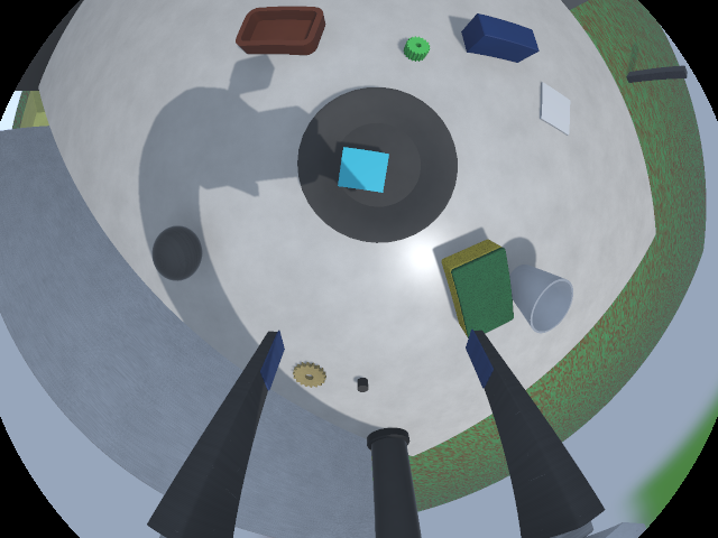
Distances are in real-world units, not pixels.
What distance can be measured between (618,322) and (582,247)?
2.114 metres

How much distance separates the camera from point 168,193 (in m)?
0.237

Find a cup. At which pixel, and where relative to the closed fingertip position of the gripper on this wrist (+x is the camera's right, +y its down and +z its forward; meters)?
(549, 304), offset (0.250, 0.013, 0.144)

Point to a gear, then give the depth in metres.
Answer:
[312, 370], 0.331 metres

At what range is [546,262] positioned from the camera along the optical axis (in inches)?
11.10

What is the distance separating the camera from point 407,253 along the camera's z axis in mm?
275

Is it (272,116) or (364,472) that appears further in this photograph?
(364,472)

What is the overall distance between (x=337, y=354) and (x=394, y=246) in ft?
0.573

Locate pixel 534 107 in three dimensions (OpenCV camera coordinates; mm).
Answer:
(225, -208, 202)

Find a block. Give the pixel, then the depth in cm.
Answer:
(362, 169), 21.4 cm

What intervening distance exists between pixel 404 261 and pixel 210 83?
32.7 centimetres

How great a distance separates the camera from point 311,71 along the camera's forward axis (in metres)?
0.195

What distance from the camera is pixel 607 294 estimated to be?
311mm

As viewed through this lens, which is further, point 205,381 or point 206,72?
point 205,381

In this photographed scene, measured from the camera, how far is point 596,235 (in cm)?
26.5

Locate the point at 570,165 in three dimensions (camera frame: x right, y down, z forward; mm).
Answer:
(301, -148, 227)

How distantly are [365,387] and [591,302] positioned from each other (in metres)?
0.463

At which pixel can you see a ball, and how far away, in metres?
(176,253), 0.208 metres

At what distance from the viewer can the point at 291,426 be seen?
478 mm

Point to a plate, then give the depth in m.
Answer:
(408, 166), 0.234 m

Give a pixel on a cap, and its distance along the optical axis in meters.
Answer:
[362, 385], 0.332 meters

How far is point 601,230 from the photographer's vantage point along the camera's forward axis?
0.857 ft
